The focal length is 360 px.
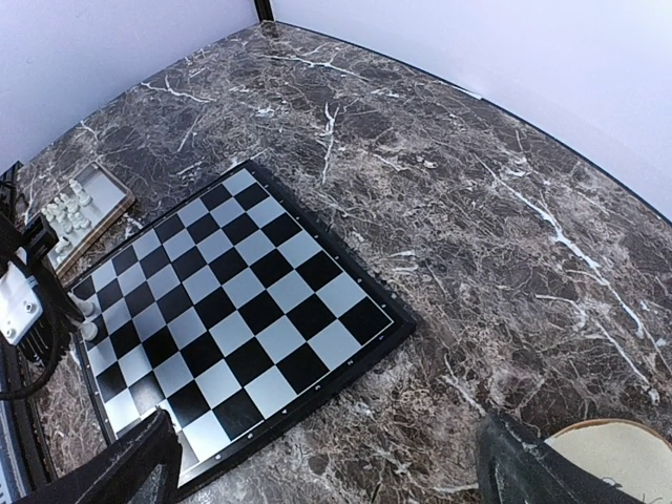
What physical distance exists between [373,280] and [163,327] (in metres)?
0.198

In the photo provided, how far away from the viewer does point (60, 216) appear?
17.55 inches

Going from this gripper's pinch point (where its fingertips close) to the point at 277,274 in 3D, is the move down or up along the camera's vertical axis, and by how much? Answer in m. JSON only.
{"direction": "up", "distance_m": 0.032}

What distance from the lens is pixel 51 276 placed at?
241 millimetres

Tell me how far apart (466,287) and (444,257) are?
3.6 cm

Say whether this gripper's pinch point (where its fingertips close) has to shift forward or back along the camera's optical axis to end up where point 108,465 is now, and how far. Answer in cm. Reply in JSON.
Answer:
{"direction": "back", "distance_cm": 3.3}

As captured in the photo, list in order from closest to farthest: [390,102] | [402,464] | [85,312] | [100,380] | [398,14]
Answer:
[402,464] → [100,380] → [85,312] → [390,102] → [398,14]

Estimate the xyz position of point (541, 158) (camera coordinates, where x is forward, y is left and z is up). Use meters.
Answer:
(0.386, -0.270, 0.119)

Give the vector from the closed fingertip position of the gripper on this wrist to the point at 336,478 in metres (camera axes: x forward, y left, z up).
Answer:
(0.141, -0.007, -0.117)

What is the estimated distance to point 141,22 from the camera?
2.078 feet

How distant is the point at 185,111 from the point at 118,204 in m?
0.227

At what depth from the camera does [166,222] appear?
1.261ft

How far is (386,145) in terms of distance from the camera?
1.403 ft

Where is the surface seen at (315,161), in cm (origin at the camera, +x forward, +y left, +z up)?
(42.9, 1.3, 11.2)

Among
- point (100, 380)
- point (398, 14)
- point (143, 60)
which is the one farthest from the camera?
point (143, 60)

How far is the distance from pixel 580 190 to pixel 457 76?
11.12 inches

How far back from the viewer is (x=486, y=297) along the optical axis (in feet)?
0.984

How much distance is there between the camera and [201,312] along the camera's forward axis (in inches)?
12.28

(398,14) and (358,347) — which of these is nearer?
(358,347)

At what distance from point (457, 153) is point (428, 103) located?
114 millimetres

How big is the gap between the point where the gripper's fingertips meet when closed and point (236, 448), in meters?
0.189

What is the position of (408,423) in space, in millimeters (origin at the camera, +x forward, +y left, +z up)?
(251, -64, -131)

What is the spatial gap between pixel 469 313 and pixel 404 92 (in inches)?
13.83

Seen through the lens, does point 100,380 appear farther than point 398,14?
No

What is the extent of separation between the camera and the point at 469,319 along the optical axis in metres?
0.291

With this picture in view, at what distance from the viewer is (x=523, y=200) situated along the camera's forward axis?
0.354 metres
